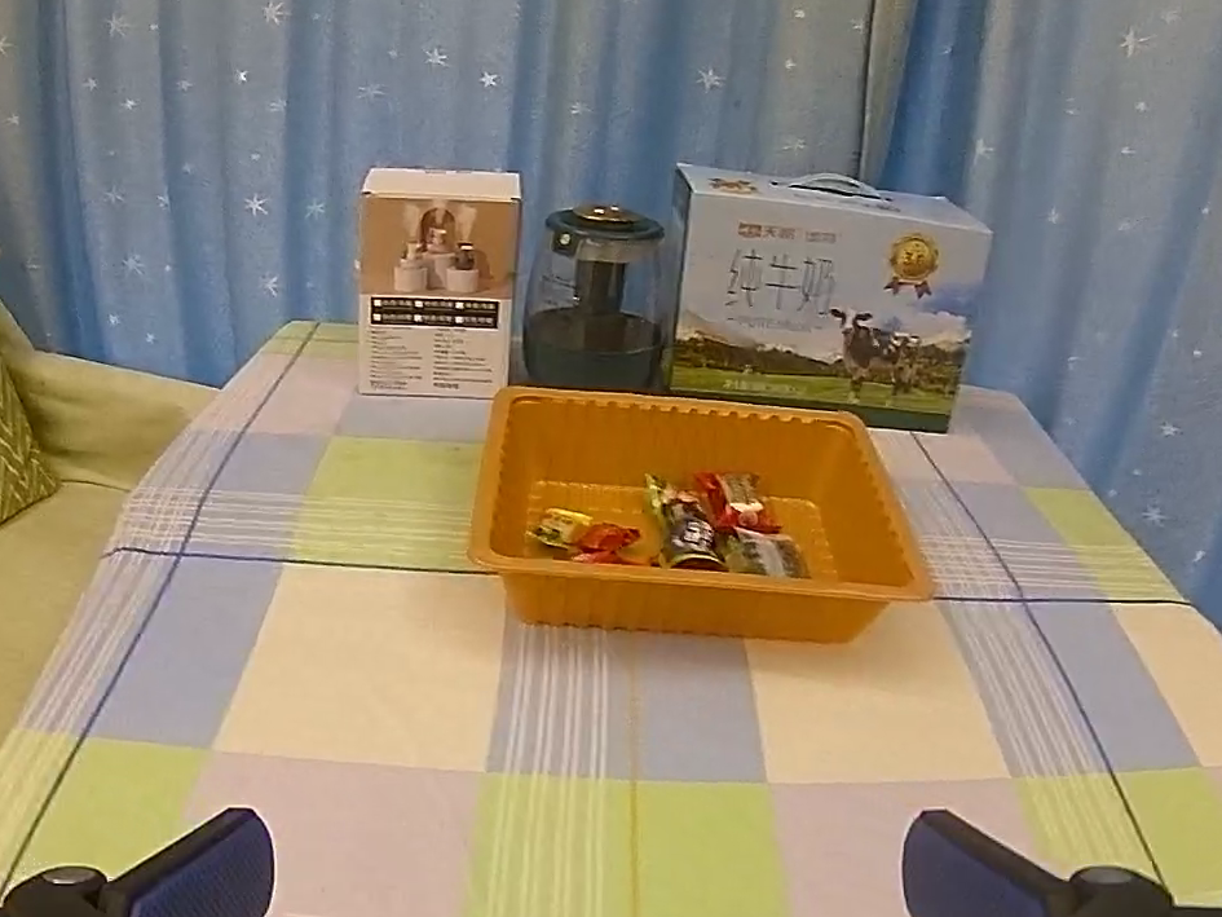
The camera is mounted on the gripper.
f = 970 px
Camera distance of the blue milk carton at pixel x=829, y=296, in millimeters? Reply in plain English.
The blue milk carton at pixel x=829, y=296 lies at roughly 801 millimeters from the camera.
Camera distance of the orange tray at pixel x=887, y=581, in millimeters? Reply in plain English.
The orange tray at pixel x=887, y=581 lies at roughly 589 millimeters from the camera.
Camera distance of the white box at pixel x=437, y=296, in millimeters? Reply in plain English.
The white box at pixel x=437, y=296 lies at roughly 792 millimeters from the camera.
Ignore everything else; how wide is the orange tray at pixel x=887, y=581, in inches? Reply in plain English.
The orange tray at pixel x=887, y=581 measures 10.9 inches across.
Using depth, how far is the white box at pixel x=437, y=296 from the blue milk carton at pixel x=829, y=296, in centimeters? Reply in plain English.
The distance from the white box at pixel x=437, y=296 to the blue milk carton at pixel x=829, y=296 is 33.9 centimeters.
